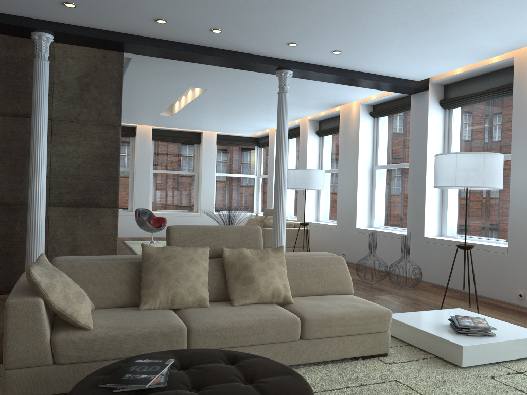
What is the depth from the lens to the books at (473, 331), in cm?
360.5
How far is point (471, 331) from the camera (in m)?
3.60
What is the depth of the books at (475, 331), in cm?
360.5
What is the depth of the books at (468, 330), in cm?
361.0
